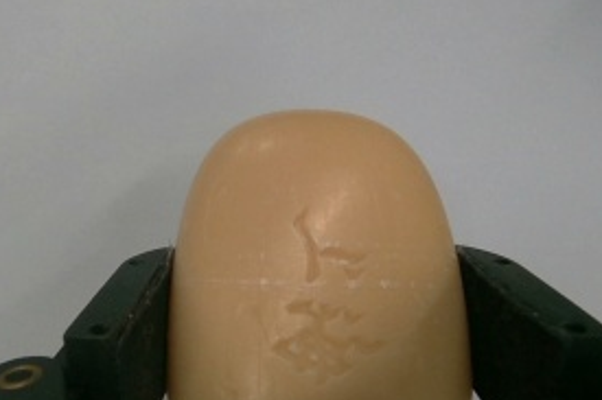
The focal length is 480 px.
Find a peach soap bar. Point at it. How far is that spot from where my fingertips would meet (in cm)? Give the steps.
Where the fingertips would meet: at (308, 280), depth ≈ 11.2 cm
Peach soap bar: at (320, 366), depth ≈ 7.4 cm
Ahead = object depth − fingertip depth = 7.4 − 11.2 = -3.8 cm
Right of the fingertips ≈ -0.2 cm
Down from the fingertips ≈ 1.1 cm
Distance = √(ahead² + right² + down²) = √((-3.8)² + (-0.2)² + 1.1²) = 4.0 cm
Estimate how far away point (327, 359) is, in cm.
7.4
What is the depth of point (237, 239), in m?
0.083
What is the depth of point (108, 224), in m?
0.152
